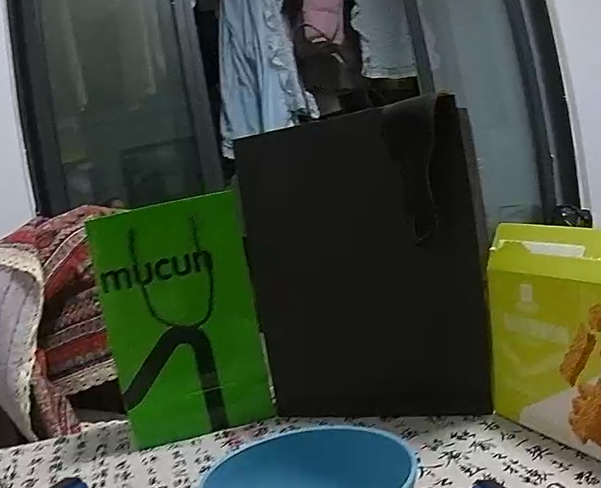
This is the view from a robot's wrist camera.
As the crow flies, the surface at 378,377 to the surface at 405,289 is 0.103 m.
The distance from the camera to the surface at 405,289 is 0.578 m.
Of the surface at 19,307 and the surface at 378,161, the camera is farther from the surface at 19,307.
